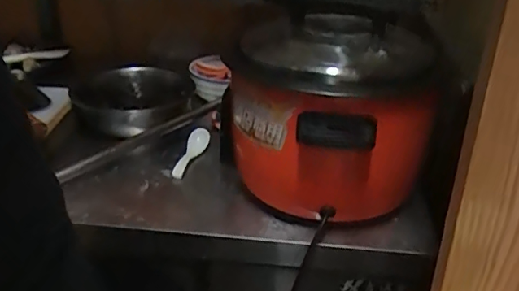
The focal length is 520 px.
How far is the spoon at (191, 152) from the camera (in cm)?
95.9
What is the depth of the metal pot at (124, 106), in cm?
107.0
